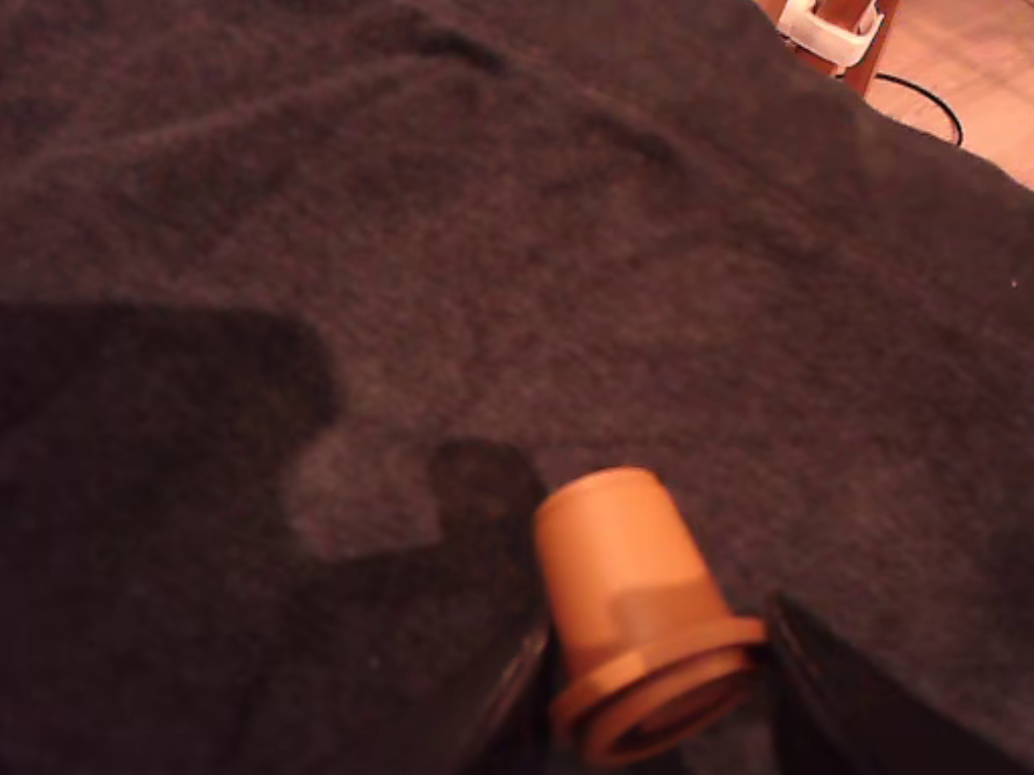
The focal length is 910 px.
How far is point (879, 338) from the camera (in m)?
0.226
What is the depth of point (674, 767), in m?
0.172
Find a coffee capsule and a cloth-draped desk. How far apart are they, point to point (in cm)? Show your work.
Coffee capsule: at (630, 618), depth ≈ 11.5 cm
Cloth-draped desk: at (937, 417), depth ≈ 21.7 cm
Offset across the image ≈ 7.9 cm
Depth offset = 21.7 − 11.5 = 10.2 cm
Total distance = √(offset across the image² + depth offset²) = √(7.9² + 10.2²) = 12.9 cm
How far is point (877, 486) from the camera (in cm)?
20.7
